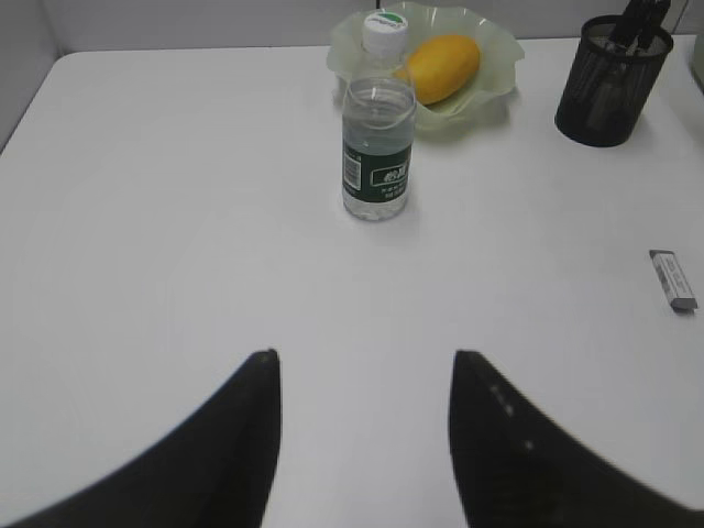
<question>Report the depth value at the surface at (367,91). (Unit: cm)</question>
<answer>40.4 centimetres</answer>
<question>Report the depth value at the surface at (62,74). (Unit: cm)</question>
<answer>64.0 centimetres</answer>
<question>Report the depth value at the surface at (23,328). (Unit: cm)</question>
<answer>40.6 centimetres</answer>
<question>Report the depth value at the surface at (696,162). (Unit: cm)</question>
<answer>54.1 centimetres</answer>
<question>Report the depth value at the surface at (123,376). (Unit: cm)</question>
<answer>38.0 centimetres</answer>
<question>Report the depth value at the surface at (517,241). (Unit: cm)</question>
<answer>46.9 centimetres</answer>
